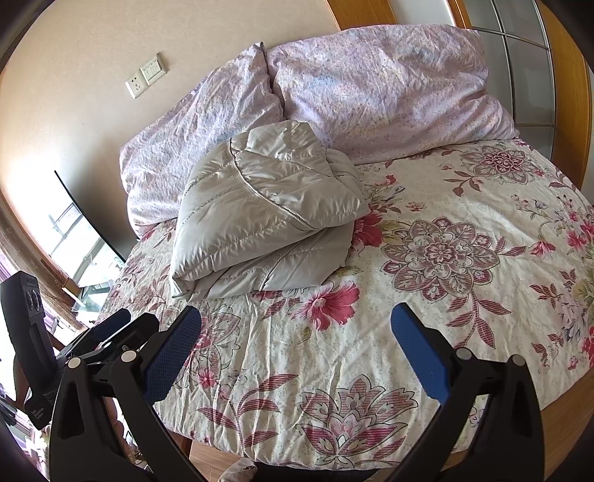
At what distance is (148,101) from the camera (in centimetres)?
55.1

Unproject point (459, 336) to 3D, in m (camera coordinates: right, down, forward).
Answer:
(0.157, 0.093, 0.163)

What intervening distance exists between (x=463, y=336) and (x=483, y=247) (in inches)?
4.84

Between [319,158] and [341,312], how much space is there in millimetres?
210

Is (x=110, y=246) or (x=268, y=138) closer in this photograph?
(x=268, y=138)

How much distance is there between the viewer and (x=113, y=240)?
89.4cm

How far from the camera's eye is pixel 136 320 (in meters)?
0.13

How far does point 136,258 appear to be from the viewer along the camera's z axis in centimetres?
55.8

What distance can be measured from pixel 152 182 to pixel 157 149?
0.11 m

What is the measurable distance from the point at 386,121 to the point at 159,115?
70.4cm

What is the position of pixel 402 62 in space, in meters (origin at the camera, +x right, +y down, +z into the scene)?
(0.222, -0.367, 0.326)

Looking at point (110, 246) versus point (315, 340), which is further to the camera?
point (110, 246)

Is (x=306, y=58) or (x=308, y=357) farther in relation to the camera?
(x=306, y=58)

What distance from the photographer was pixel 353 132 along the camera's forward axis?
43.3cm

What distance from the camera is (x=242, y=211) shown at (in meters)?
0.26

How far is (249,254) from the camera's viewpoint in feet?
0.85

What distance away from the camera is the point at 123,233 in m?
0.98

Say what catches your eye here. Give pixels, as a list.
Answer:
- window (74, 237)
